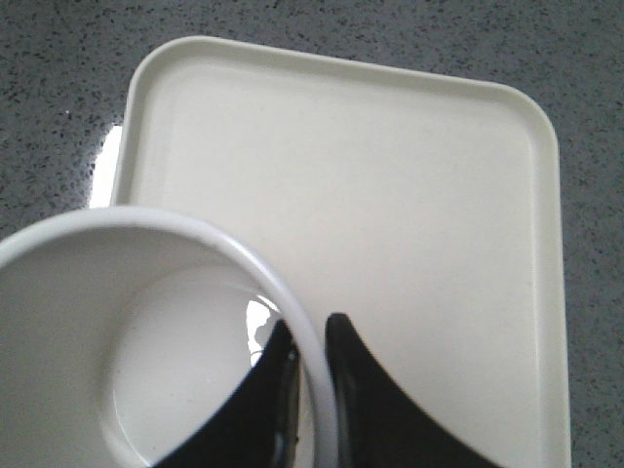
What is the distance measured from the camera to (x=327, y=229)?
24.1 cm

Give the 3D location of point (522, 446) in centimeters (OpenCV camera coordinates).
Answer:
(10.3, 10.8, 23.4)

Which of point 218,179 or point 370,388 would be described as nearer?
point 370,388

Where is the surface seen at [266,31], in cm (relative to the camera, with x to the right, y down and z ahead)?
(-2.3, -10.3, 26.0)

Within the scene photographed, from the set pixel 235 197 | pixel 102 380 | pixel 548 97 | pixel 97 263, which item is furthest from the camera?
pixel 548 97

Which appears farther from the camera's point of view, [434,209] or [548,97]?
[548,97]

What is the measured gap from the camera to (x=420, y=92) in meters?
0.263

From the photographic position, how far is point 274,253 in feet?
0.767

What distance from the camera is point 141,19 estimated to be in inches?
9.83

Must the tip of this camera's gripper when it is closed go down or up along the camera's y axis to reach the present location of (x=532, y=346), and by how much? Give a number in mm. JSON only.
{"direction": "down", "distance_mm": 31}

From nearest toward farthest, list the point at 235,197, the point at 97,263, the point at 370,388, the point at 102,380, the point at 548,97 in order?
1. the point at 370,388
2. the point at 97,263
3. the point at 102,380
4. the point at 235,197
5. the point at 548,97

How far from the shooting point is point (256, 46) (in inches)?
9.54

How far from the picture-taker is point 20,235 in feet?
0.354

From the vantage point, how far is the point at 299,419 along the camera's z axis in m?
0.072

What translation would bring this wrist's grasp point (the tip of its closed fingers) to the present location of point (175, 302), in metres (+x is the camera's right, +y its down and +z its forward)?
(-0.046, -0.006, 0.038)

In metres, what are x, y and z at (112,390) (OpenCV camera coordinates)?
(-0.061, 0.052, 0.152)

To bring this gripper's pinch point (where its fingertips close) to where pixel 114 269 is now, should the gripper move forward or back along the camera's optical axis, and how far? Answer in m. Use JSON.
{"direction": "forward", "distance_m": 0.018}

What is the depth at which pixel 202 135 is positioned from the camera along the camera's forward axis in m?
0.241

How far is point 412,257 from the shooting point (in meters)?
0.246

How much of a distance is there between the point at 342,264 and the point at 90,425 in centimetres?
13.1

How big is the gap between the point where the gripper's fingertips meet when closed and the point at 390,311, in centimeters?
12.7

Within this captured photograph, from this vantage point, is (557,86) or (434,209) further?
(557,86)

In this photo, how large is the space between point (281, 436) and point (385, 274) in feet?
0.582

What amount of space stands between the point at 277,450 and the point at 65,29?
0.811 ft

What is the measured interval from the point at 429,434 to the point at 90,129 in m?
0.219

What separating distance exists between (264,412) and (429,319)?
0.588 feet

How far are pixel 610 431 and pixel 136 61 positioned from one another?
306 millimetres
